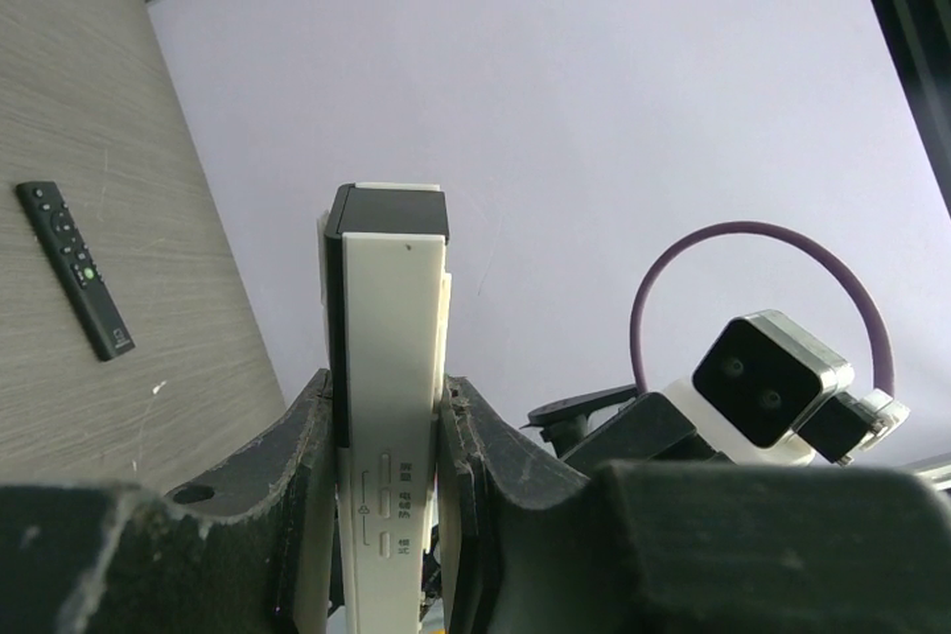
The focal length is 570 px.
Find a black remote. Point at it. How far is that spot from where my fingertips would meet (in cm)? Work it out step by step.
Where the fingertips would meet: pixel (394, 389), depth ≈ 14.9 cm
Black remote: pixel (38, 194), depth ≈ 44.1 cm
Ahead = object depth − fingertip depth = 44.1 − 14.9 = 29.2 cm
Right of the fingertips ≈ -28.4 cm
Down from the fingertips ≈ -11.5 cm
Total distance = √(ahead² + right² + down²) = √(29.2² + (-28.4)² + (-11.5)²) = 42.3 cm
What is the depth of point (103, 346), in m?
0.461
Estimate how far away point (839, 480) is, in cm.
3.4
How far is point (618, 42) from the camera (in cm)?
78.4
